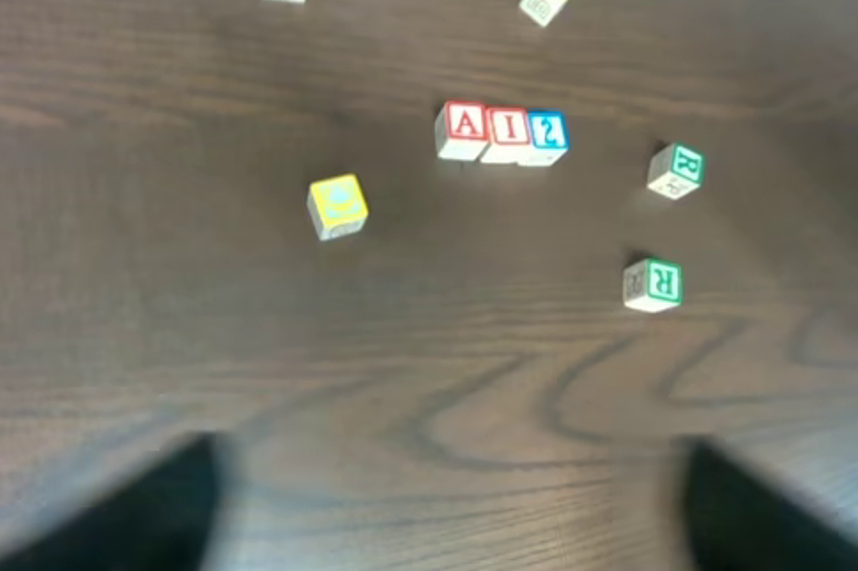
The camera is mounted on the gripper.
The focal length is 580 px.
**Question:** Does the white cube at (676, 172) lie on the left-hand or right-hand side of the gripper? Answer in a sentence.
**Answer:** Horizontally, the white cube at (676, 172) is offset from the gripper to the right.

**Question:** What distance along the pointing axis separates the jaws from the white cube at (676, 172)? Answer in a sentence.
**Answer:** The approach-axis offset between the TCP and the white cube at (676, 172) is 14.2 inches.

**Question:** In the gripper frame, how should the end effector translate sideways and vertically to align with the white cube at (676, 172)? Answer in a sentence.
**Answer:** The alignment correction needed for the white cube at (676, 172) in the gripper's frame is 7.1 inches right and 2.5 inches down.

